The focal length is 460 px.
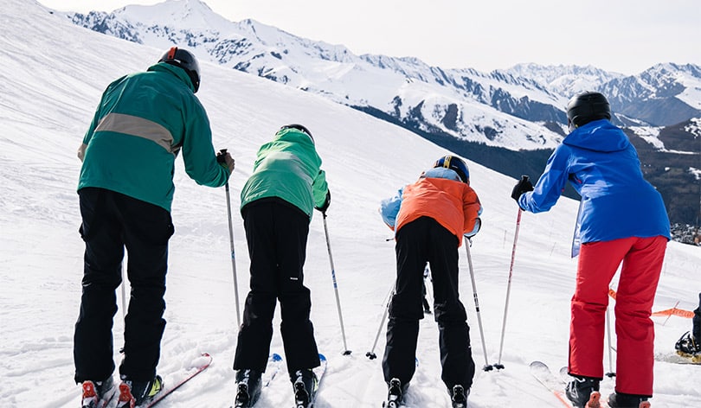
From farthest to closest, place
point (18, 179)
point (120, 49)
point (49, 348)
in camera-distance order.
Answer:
point (120, 49) → point (18, 179) → point (49, 348)

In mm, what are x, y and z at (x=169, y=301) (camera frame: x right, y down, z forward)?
(-1921, 1032, 4859)

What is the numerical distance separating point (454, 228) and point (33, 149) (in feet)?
32.5

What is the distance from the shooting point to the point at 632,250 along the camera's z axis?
3150mm

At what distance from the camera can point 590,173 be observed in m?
3.30

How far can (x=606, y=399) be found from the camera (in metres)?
3.30

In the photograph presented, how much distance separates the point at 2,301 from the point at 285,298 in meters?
2.61

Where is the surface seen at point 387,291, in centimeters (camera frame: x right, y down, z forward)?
(51, 121, 632)

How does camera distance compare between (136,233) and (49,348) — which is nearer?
(136,233)

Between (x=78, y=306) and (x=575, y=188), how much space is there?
436 cm

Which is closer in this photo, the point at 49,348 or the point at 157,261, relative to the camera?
the point at 157,261

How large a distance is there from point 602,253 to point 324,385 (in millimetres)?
2173

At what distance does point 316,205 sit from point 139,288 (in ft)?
5.14

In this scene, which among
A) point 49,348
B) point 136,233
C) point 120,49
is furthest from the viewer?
point 120,49

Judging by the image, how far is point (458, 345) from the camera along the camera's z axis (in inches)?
124

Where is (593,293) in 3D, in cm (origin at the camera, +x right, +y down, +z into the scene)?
(166, 61, 314)

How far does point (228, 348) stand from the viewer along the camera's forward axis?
396cm

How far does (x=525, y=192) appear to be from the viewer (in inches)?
158

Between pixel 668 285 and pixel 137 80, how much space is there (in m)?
11.5

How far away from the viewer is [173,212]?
8.08 metres

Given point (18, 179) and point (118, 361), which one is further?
point (18, 179)

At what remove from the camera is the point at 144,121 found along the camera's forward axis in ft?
9.32

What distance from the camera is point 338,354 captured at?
406 centimetres
